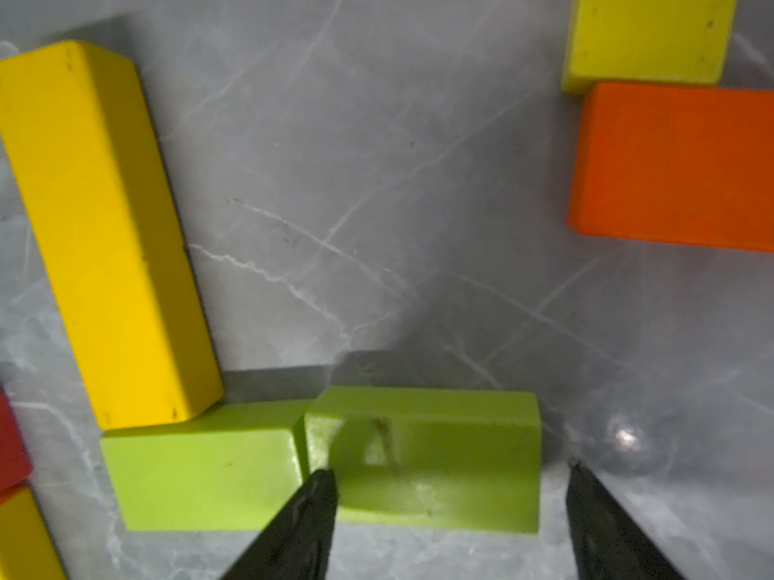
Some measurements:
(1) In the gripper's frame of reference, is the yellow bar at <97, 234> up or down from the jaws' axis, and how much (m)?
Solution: Up by 0.056 metres
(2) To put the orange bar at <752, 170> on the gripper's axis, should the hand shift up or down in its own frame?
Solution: Up
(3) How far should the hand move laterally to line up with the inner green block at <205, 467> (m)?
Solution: Left by 0.064 metres
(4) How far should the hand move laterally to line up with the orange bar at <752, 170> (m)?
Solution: Right by 0.064 metres
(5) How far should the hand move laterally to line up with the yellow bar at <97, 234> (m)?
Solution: Left by 0.086 metres
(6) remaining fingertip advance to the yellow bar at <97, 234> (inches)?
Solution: Roughly 1.0 inches
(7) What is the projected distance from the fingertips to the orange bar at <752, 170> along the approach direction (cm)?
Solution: Roughly 1.4 centimetres
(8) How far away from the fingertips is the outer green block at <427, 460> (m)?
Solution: Roughly 0.012 metres
